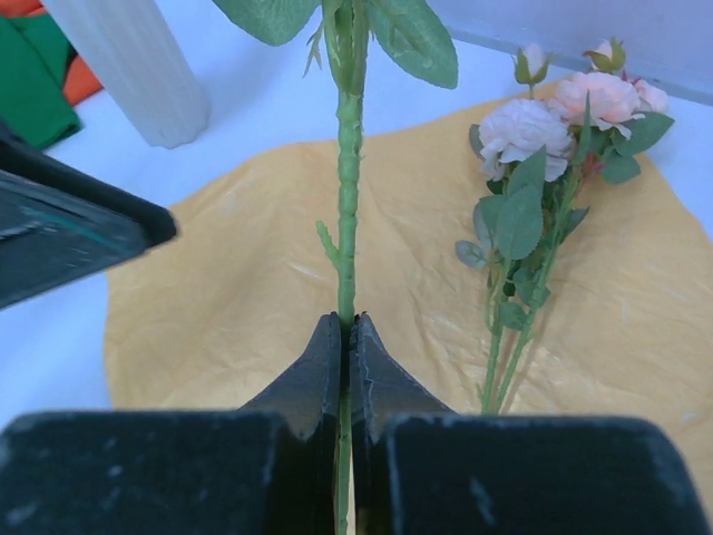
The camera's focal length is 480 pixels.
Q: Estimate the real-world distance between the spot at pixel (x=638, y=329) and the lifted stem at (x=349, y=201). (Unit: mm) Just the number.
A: 329
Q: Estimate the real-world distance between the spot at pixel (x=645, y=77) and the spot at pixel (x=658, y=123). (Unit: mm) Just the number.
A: 137
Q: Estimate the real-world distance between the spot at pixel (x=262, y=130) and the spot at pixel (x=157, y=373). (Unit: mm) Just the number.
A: 269
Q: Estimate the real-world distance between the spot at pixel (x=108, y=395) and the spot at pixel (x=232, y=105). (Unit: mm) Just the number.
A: 325
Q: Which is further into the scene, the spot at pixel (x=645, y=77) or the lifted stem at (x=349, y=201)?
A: spot at pixel (x=645, y=77)
